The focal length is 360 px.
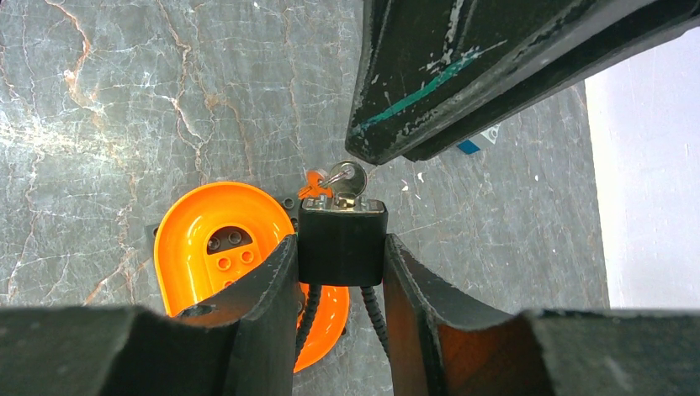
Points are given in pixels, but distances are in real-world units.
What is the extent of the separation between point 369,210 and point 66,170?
218 mm

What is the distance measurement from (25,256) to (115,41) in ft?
0.521

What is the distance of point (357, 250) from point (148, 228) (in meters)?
0.181

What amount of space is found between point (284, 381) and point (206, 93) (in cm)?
25.2

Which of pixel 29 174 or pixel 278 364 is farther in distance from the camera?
pixel 29 174

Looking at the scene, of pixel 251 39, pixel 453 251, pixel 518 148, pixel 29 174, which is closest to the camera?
pixel 29 174

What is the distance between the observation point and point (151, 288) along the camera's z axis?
0.805ft

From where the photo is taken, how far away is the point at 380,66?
9.3 cm

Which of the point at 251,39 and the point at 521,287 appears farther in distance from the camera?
the point at 521,287

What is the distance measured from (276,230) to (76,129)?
5.92 inches

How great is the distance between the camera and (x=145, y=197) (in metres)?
0.254

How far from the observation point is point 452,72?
81 millimetres

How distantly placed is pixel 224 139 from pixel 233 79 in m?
0.054

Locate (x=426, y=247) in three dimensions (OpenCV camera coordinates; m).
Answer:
(0.078, 0.051, 0.371)

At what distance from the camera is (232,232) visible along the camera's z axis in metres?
0.254

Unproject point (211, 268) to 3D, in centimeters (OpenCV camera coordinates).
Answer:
(-9.1, 4.7, 23.8)

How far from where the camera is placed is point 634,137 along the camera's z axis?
556mm

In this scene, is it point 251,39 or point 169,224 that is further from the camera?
point 251,39

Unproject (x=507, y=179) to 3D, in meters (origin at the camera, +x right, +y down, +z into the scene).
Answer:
(0.197, -0.023, 0.455)

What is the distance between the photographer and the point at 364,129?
0.100 m

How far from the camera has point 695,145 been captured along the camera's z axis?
49.4 centimetres

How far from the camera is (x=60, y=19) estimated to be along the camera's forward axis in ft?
0.814

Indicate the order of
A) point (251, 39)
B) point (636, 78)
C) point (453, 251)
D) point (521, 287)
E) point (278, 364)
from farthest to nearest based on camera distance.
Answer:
1. point (636, 78)
2. point (521, 287)
3. point (453, 251)
4. point (251, 39)
5. point (278, 364)
